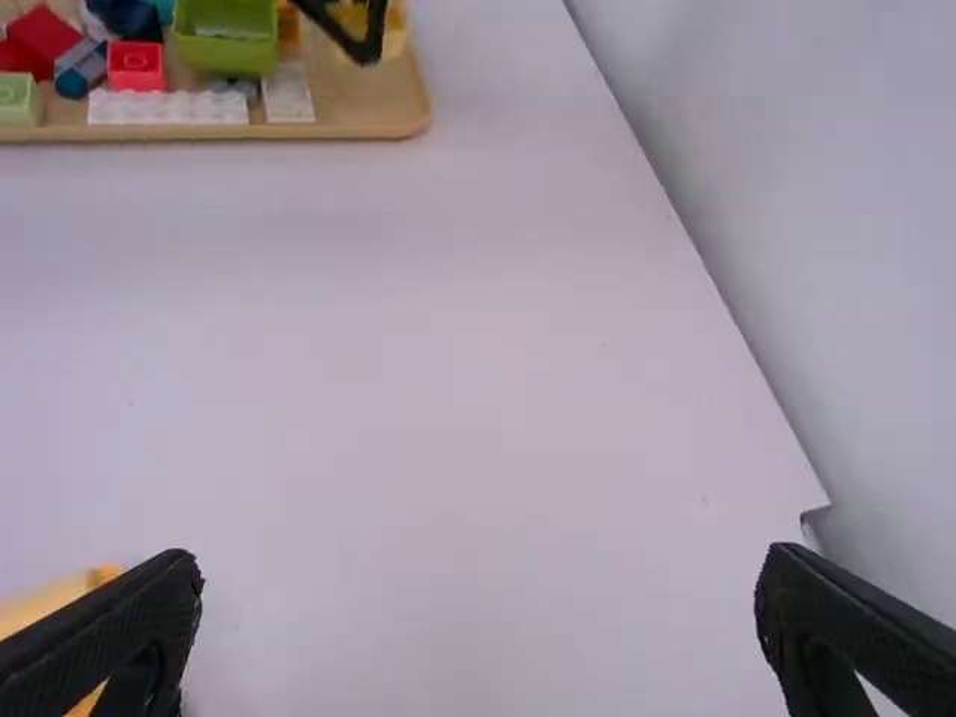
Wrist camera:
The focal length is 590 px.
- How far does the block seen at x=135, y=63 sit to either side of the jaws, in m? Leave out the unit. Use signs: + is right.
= -0.23
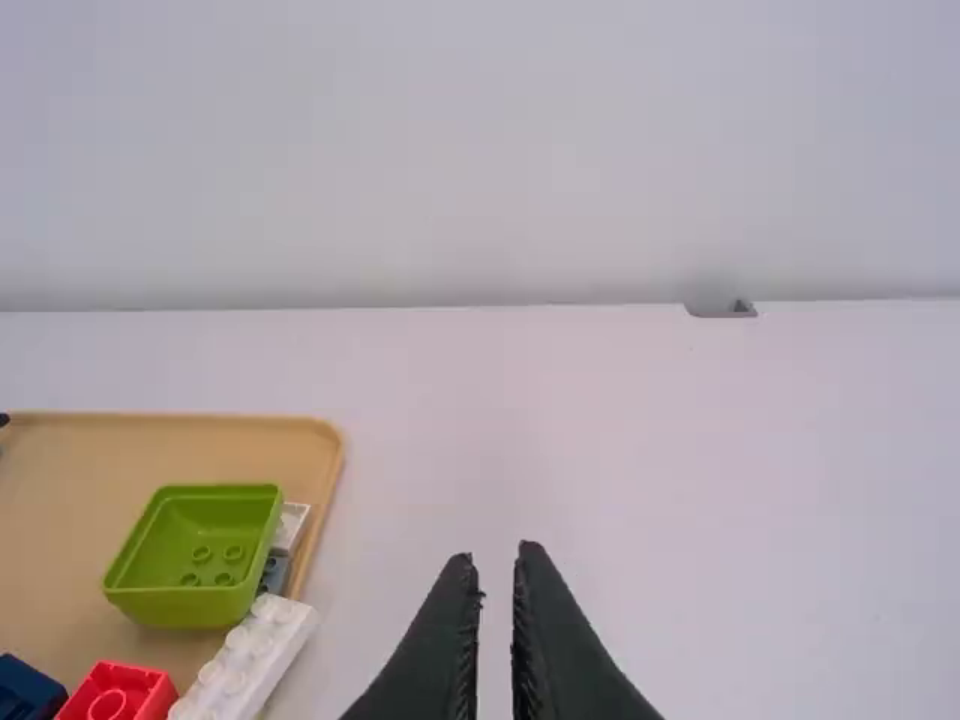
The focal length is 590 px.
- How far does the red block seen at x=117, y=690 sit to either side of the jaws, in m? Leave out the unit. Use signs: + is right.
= -0.15
